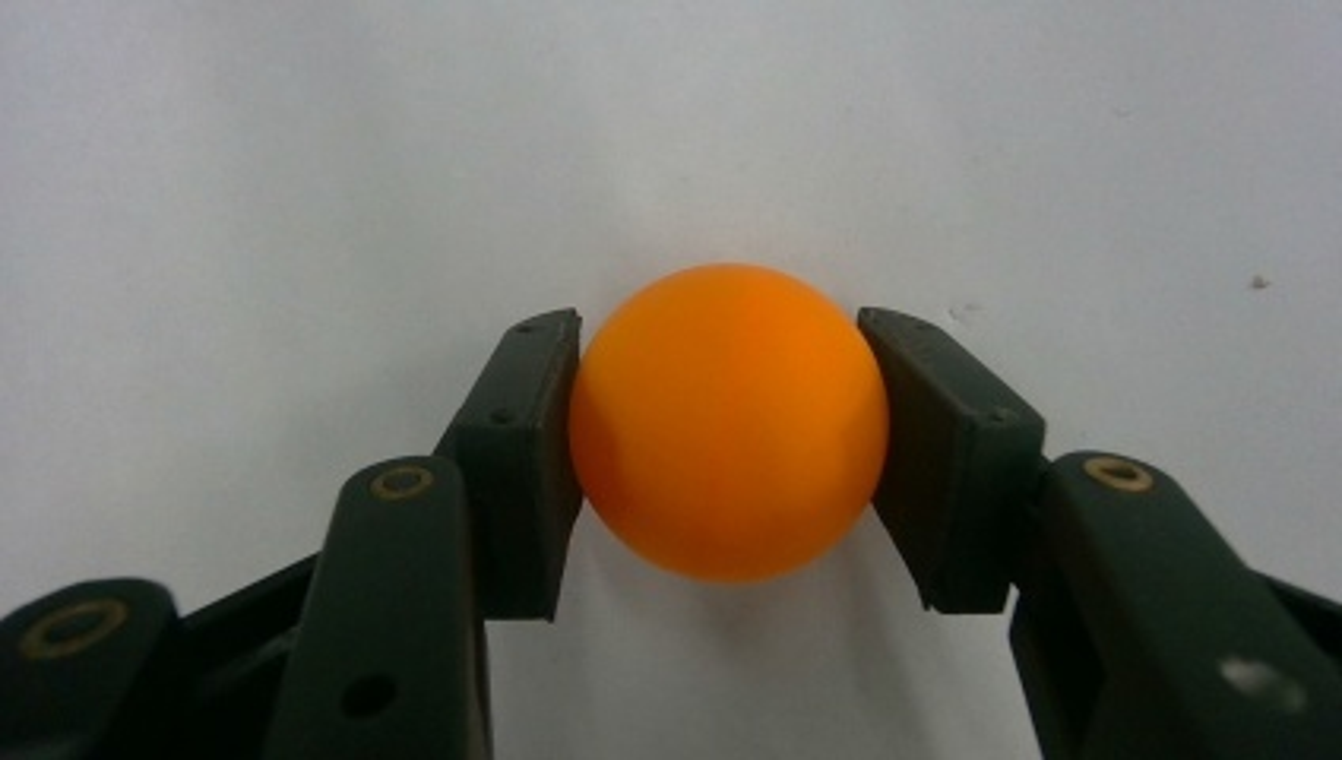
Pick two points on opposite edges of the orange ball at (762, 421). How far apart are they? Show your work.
Actual span ≈ 3.9 cm
Edge pixels: (571, 421), (887, 421)
Apparent span = 887 - 571 = 316 px
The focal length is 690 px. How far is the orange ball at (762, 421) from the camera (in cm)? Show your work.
Depth = focal length × actual span / apparent span = 690 × 3.9 / 316 = 8.5 cm
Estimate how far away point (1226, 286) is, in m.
0.108
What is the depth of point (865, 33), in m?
0.114
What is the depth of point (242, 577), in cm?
11.0
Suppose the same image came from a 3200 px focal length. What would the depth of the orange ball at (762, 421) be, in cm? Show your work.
Depth = focal length × actual span / apparent span = 3200 × 3.9 / 316 = 39.5 cm
